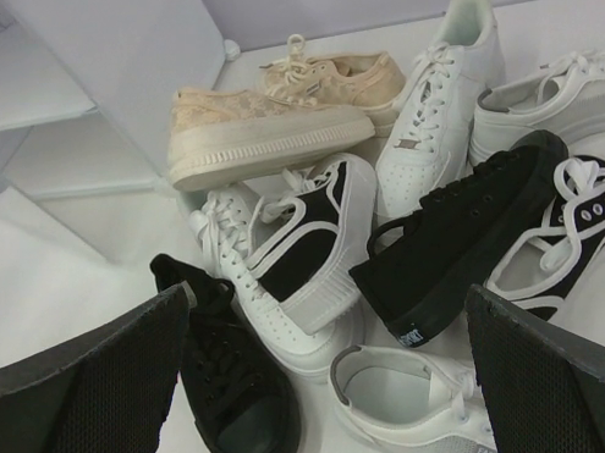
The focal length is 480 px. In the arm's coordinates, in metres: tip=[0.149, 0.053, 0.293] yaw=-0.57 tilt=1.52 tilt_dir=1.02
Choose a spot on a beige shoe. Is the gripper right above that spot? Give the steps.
Beige shoe: at (241, 134)
Going straight down, the gripper lands at: (441, 452)
Gap right in the image ~ -0.126 m
Gap up in the image ~ 0.256 m
Image right, in the arm's axes = (cos(yaw), sin(yaw)) = (cos(-0.57), sin(-0.57)) = (0.842, -0.540)
Image up, in the arm's axes = (-sin(yaw), cos(yaw)) = (0.540, 0.842)
Move = gap right * image right + gap up * image up = -0.126 * (0.842, -0.540) + 0.256 * (0.540, 0.842) = (0.032, 0.284) m
Target = tip + move = (0.149, 0.053) + (0.032, 0.284) = (0.181, 0.337) m
Distance to move = sqrt(0.032**2 + 0.284**2) = 0.286 m
Lined up (within 0.02 m)? 0.286 >= 0.02, so no
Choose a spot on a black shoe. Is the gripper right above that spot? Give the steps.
Black shoe: at (238, 391)
Going straight down, the gripper lands at: (441, 452)
Gap right in the image ~ -0.163 m
Gap up in the image ~ 0.062 m
Image right, in the arm's axes = (cos(yaw), sin(yaw)) = (cos(-0.57), sin(-0.57)) = (0.842, -0.540)
Image up, in the arm's axes = (-sin(yaw), cos(yaw)) = (0.540, 0.842)
Move = gap right * image right + gap up * image up = -0.163 * (0.842, -0.540) + 0.062 * (0.540, 0.842) = (-0.104, 0.140) m
Target = tip + move = (0.149, 0.053) + (-0.104, 0.140) = (0.045, 0.193) m
Distance to move = sqrt((-0.104)**2 + 0.140**2) = 0.174 m
Lined up (within 0.02 m)? 0.174 >= 0.02, so no
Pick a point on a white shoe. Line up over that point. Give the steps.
White shoe: at (592, 92)
Going straight down, the gripper lands at: (441, 452)
Gap right in the image ~ 0.188 m
Gap up in the image ~ 0.298 m
Image right, in the arm's axes = (cos(yaw), sin(yaw)) = (cos(-0.57), sin(-0.57)) = (0.842, -0.540)
Image up, in the arm's axes = (-sin(yaw), cos(yaw)) = (0.540, 0.842)
Move = gap right * image right + gap up * image up = 0.188 * (0.842, -0.540) + 0.298 * (0.540, 0.842) = (0.319, 0.149) m
Target = tip + move = (0.149, 0.053) + (0.319, 0.149) = (0.468, 0.202) m
Distance to move = sqrt(0.319**2 + 0.149**2) = 0.352 m
Lined up already (within 0.02 m)? 0.352 >= 0.02, so no
